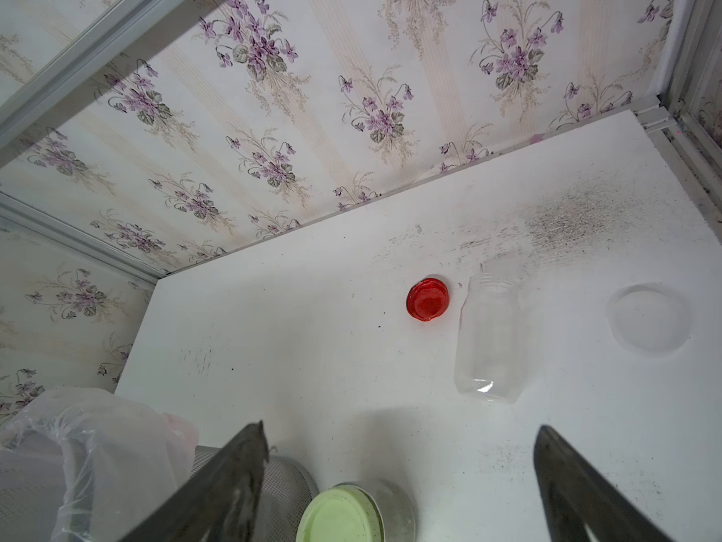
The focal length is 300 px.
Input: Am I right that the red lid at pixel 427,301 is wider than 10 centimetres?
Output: nope
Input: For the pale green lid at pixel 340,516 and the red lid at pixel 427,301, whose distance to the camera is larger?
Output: the red lid
